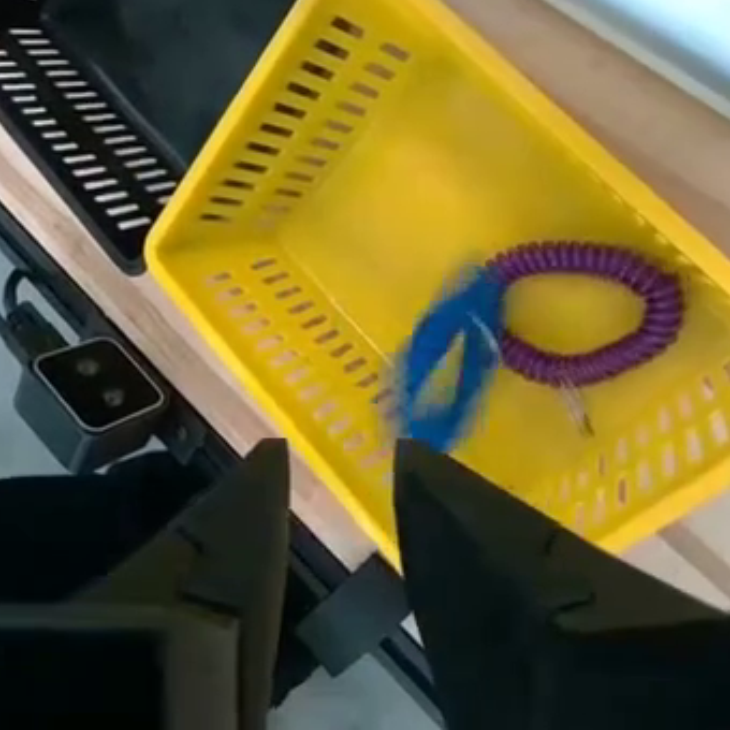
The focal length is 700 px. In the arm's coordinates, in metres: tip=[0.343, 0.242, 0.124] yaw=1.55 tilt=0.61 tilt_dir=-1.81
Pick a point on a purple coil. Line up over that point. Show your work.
Purple coil: pixel (580, 310)
Spot straight below the gripper: (551, 325)
Offset right in the image ~ 0.008 m
Offset up in the image ~ 0.006 m
Image right, in the arm's axes = (cos(yaw), sin(yaw)) = (cos(1.55), sin(1.55)) = (0.021, 1.000)
Image up, in the arm's axes = (-sin(yaw), cos(yaw)) = (-1.000, 0.021)
Move = offset right * image right + offset up * image up = 0.008 * (0.021, 1.000) + 0.006 * (-1.000, 0.021) = (-0.006, 0.008) m
New position = tip + move = (0.343, 0.242) + (-0.006, 0.008) = (0.337, 0.250) m
Distance to move = sqrt((-0.006)**2 + 0.008**2) = 0.010 m
Lined up before the move (within 0.02 m)? 0.010 < 0.02, so yes
